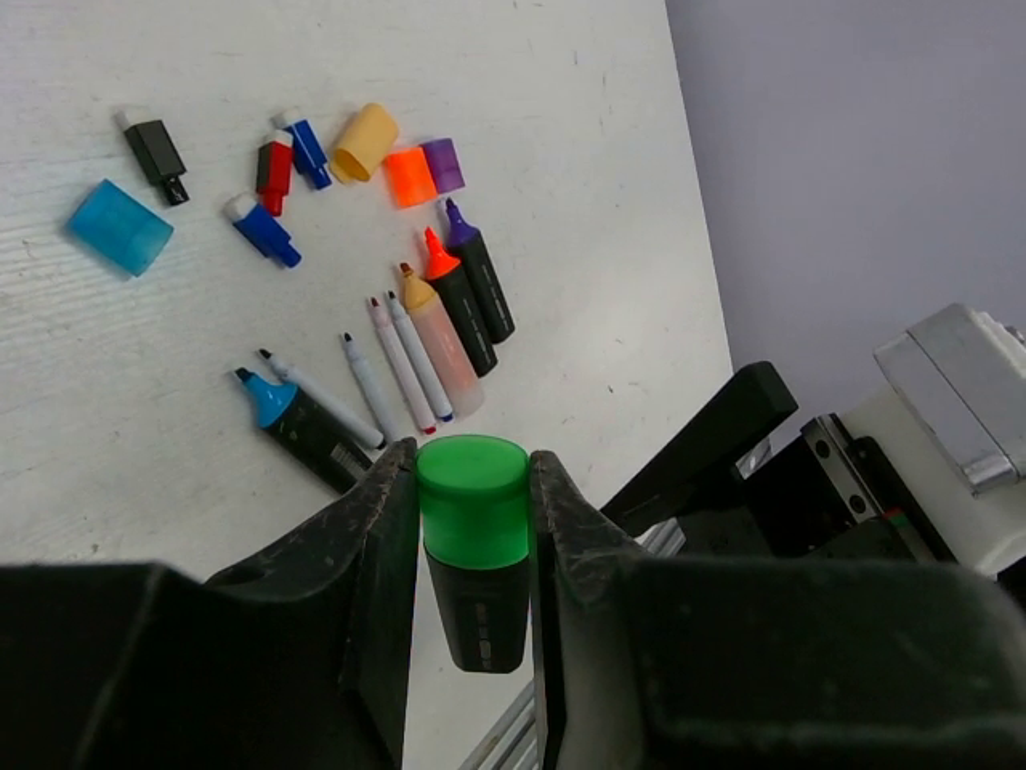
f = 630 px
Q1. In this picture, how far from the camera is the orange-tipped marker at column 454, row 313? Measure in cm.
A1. 39.1 centimetres

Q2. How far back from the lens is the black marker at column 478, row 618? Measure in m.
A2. 0.172 metres

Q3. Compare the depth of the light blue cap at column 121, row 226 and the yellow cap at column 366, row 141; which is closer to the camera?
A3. The light blue cap

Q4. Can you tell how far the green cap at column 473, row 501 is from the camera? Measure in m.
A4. 0.134 metres

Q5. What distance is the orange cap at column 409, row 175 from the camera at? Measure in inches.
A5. 14.3 inches

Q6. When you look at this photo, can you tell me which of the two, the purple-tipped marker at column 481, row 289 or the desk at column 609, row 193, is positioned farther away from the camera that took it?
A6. The desk

